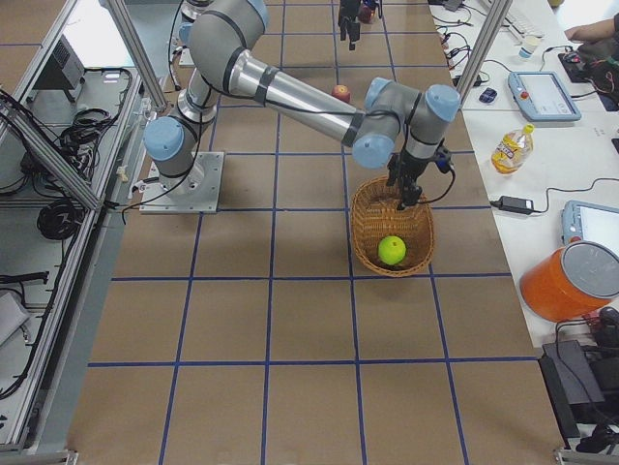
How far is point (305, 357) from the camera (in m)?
0.95
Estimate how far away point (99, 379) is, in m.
0.93
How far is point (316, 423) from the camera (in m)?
0.88
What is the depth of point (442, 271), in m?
1.07
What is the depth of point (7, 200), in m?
1.98
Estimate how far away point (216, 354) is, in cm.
95.9
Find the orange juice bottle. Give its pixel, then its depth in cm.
(514, 151), 125.9 cm
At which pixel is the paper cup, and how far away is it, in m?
(530, 43), 1.630 m
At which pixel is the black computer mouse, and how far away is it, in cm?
(489, 95), 153.2 cm
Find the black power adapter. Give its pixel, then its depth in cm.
(514, 204), 125.6 cm
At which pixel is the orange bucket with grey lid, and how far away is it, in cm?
(578, 279), 92.0 cm
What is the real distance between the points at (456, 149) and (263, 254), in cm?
79.7
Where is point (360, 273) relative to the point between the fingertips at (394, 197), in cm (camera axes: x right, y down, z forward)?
-8.6, 22.4, 6.4
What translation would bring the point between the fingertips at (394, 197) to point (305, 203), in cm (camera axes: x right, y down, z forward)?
-25.3, 0.7, 19.0
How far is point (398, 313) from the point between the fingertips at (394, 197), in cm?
32.8
